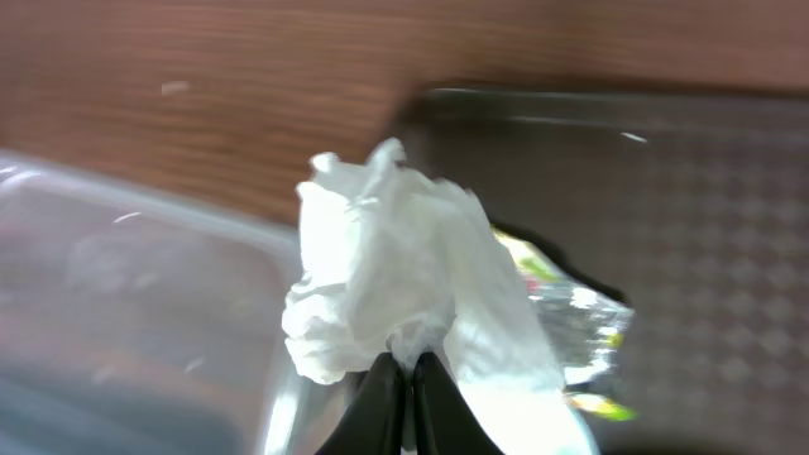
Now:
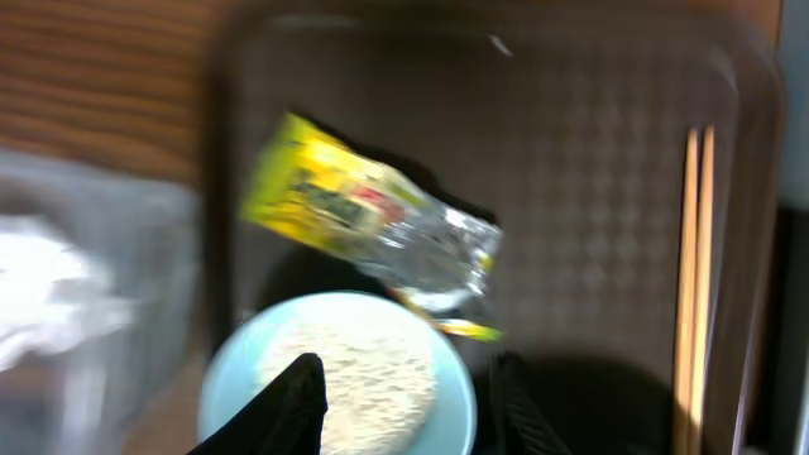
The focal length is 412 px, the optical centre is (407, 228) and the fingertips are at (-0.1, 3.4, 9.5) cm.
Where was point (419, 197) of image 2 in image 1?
[549, 272]
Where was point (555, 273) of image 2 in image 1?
[688, 359]
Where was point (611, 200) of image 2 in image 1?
[751, 289]
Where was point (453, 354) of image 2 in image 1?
[585, 433]
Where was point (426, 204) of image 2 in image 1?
[556, 278]
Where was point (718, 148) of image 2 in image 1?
out of view
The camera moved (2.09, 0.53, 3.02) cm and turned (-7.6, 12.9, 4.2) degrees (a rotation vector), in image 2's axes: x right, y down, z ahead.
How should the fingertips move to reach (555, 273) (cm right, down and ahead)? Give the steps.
Same point in image 1: (688, 359)
Lens distortion: small, but the point shifts too little to triangulate reliably
Estimated depth ≈ 22.6 cm
Right of the camera = (x − centre x) × depth / focal length = (555 − 407) × 22.6 / 412 = 8.1 cm
Down from the camera = (y − centre y) × depth / focal length = (273 − 228) × 22.6 / 412 = 2.5 cm
From the fingertips = (right, down, depth) − fingertips = (8.1, 2.5, 22.6) − (-0.1, 3.4, 9.5) = (8.2, -0.9, 13.1) cm
Would the fingertips close on that exact spot? no
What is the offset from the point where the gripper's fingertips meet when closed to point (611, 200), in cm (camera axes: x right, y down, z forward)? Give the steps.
Same point in image 1: (751, 289)
Lens distortion: small, but the point shifts too little to triangulate reliably
Estimated depth ≈ 22.2 cm
Right of the camera = (x − centre x) × depth / focal length = (611 − 407) × 22.2 / 412 = 11.0 cm
Down from the camera = (y − centre y) × depth / focal length = (200 − 228) × 22.2 / 412 = -1.5 cm
From the fingertips = (right, down, depth) − fingertips = (11.0, -1.5, 22.2) − (-0.1, 3.4, 9.5) = (11.1, -4.9, 12.7) cm
Would the fingertips close on that exact spot? no
